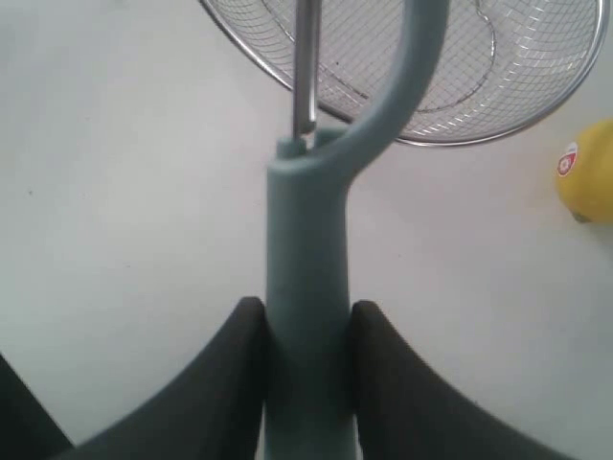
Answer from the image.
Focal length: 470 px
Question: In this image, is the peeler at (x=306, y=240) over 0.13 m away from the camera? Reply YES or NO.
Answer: NO.

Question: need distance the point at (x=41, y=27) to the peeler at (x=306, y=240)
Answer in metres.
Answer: 0.387

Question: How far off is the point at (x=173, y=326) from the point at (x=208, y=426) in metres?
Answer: 0.270

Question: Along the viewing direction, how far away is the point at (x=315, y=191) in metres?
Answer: 0.092

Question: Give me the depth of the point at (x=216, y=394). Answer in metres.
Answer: 0.075

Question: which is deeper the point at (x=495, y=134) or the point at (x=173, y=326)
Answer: point at (x=173, y=326)

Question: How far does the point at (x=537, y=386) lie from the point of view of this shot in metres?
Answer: 0.294

